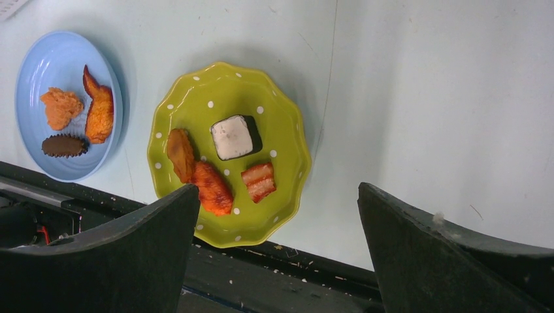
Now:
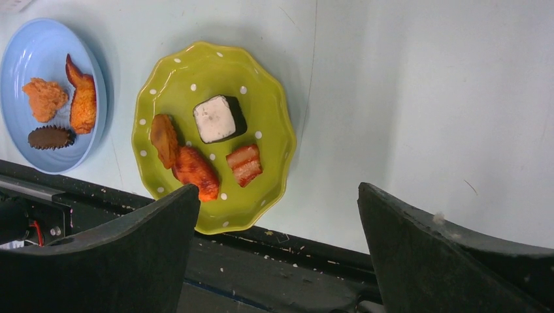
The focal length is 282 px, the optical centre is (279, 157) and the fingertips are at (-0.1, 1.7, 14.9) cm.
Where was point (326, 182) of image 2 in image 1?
[338, 202]
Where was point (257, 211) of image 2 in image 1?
[270, 227]
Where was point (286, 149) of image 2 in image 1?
[300, 169]
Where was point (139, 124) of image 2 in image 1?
[155, 138]
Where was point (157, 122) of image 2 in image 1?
[173, 137]
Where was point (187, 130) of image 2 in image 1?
[203, 145]
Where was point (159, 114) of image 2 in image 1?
[175, 128]
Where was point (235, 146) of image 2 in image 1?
[250, 163]
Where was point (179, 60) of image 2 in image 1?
[198, 78]
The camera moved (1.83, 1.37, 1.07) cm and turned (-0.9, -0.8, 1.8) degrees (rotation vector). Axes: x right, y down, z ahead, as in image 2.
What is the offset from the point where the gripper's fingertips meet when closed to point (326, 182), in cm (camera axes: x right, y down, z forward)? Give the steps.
Same point in image 1: (338, 202)
Lens distortion: small
Without the rotation = (338, 202) rotated by (0.9, 0.8, -1.8) degrees = (343, 196)
Disparity in x = 343 - 326 = 17 px
Pixels from centre = 343 - 279 = 64 px
Depth = (focal length * move right - pixels from centre * move ahead) / disparity = (282 * 1.83 - 64 * 1.07) / 17 = (516.06 - 68.48) / 17 = 447.58 / 17 = 26.3 cm
Right of the camera = (x - centre x) * depth / focal length = (326 - 279) * 26.3 / 282 = 4.4 cm
Down from the camera = (y - centre y) * depth / focal length = (182 - 157) * 26.3 / 282 = 2.3 cm
Offset = (right, down, depth) - fingertips = (4.4, 2.3, 26.3) - (-0.1, 1.7, 14.9) = (4.5, 0.6, 11.4) cm
Between the fingers? no
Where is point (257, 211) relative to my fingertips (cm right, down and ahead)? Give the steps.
Same point in image 1: (270, 227)
Lens distortion: small
Without the rotation = (270, 227) rotated by (0.9, 0.8, -1.8) degrees = (276, 222)
Disparity in x = 276 - 257 = 19 px
Pixels from centre = 276 - 279 = -3 px
Depth = (focal length * move right - pixels from centre * move ahead) / disparity = (282 * 1.83 - (-3) * 1.07) / 19 = (516.06 - (-3.21)) / 19 = 519.27 / 19 = 27.3 cm
Right of the camera = (x - centre x) * depth / focal length = (257 - 279) * 27.3 / 282 = -2.1 cm
Down from the camera = (y - centre y) * depth / focal length = (211 - 157) * 27.3 / 282 = 5.2 cm
Offset = (right, down, depth) - fingertips = (-2.1, 5.2, 27.3) - (-0.1, 1.7, 14.9) = (-2.0, 3.5, 12.4) cm
Between the fingers? no
